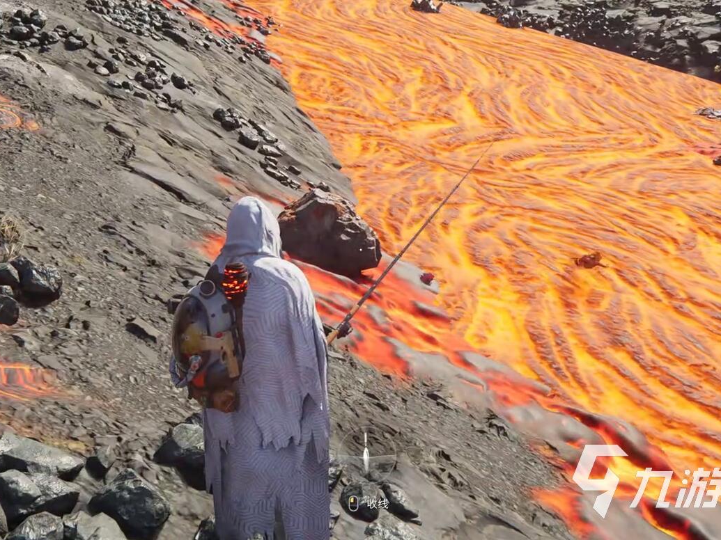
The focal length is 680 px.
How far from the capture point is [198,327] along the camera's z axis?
2.59 meters

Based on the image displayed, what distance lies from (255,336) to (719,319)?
328 inches

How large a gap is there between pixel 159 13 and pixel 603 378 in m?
10.3

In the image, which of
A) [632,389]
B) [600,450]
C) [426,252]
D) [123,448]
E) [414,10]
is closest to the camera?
[123,448]

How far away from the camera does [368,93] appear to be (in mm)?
15897

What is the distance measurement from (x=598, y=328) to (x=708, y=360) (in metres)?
1.31

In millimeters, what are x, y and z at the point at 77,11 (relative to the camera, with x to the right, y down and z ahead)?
(-4386, -4014, 10663)

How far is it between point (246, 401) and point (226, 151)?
7.18m

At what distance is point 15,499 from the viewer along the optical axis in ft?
9.15

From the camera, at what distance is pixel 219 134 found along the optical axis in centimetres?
990

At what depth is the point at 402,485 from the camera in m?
4.60

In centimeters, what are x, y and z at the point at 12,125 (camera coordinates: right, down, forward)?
(-360, -150, 713)

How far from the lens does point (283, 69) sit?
631 inches

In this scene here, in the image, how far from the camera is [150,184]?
7516mm

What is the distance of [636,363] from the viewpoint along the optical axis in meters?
8.07

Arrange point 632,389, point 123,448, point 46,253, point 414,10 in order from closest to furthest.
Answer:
point 123,448, point 46,253, point 632,389, point 414,10

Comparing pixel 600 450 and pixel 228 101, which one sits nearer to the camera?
pixel 600 450

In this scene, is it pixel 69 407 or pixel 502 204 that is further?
pixel 502 204

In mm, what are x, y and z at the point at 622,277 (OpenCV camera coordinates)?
(3797, 106, 9884)

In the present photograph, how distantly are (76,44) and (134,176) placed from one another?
3.15m

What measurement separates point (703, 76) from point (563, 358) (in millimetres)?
17120

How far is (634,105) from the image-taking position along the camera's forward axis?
17632 mm

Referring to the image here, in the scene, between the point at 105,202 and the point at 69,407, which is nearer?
the point at 69,407
